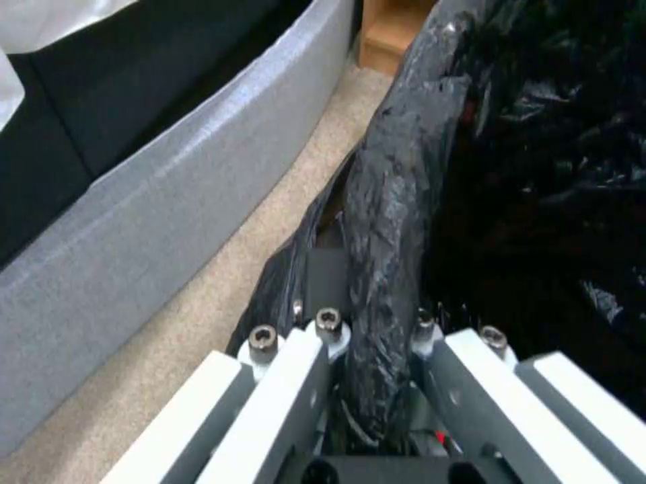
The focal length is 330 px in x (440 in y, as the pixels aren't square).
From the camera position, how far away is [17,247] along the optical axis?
1.092 feet

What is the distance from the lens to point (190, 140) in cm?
45.3

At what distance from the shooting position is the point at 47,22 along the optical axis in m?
0.266

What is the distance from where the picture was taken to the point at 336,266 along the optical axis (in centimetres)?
11.3

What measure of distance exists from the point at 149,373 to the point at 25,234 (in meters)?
0.207

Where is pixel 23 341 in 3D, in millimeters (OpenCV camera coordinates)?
(-335, 84, 362)

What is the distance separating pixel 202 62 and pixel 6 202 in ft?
0.860

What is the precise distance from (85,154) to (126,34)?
11.1 cm

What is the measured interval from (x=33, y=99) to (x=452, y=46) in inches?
14.45

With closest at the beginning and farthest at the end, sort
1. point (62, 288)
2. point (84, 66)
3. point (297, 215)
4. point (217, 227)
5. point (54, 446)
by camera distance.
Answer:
1. point (84, 66)
2. point (62, 288)
3. point (54, 446)
4. point (217, 227)
5. point (297, 215)

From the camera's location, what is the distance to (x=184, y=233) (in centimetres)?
49.2

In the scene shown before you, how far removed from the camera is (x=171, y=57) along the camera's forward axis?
0.420 meters

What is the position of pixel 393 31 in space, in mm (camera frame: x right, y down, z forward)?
(185, -415, 860)

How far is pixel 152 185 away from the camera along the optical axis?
1.376ft

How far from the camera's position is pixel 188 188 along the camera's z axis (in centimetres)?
46.8

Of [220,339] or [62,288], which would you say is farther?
[220,339]

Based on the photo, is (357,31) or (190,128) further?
(357,31)

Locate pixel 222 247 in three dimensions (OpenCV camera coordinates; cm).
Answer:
(-17.9, 0.7, 58.1)

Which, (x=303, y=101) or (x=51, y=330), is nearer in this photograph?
(x=51, y=330)

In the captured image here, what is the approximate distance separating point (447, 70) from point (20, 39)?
32.1 centimetres

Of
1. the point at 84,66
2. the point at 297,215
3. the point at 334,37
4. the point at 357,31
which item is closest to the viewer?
the point at 84,66

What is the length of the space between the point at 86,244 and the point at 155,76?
0.570 ft

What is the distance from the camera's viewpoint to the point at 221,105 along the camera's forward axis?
1.609 ft
